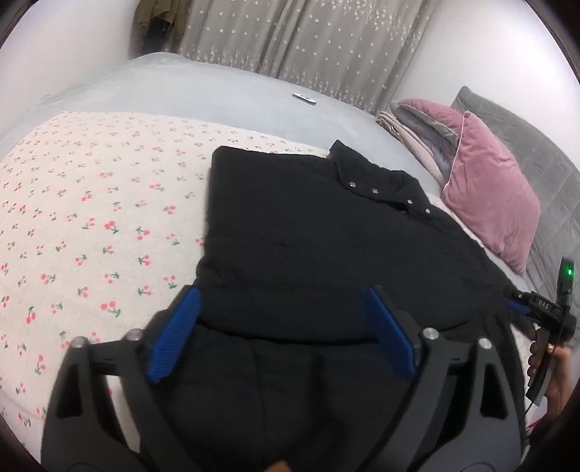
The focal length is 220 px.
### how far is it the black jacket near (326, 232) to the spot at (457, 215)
around 57.8 centimetres

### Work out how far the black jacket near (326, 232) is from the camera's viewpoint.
around 23.2 centimetres

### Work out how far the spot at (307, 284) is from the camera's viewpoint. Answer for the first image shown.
around 18.0 centimetres

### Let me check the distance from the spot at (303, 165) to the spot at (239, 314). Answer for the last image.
around 23.4 centimetres

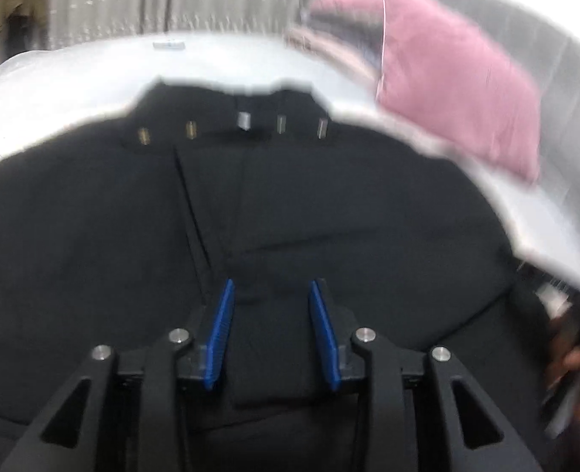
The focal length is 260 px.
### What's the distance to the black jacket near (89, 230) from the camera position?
around 12.8 centimetres

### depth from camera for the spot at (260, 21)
around 142.4 centimetres

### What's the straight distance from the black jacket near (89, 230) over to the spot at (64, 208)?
around 3.7 centimetres

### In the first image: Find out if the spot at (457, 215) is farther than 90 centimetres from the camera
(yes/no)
no

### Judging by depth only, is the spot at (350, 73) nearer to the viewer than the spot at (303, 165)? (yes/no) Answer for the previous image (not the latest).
no

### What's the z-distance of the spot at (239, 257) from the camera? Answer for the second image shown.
around 13.6 centimetres

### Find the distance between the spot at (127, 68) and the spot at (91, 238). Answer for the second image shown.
around 48.1 centimetres

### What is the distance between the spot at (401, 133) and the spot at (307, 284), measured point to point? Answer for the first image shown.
around 101.6 centimetres

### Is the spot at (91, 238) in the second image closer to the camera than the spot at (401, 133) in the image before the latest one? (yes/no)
yes

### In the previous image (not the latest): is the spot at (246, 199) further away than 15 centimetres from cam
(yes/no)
yes

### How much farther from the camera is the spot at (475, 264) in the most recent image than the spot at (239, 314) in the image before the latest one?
2.9 centimetres

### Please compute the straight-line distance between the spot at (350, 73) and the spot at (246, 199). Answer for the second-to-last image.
around 201.6 centimetres

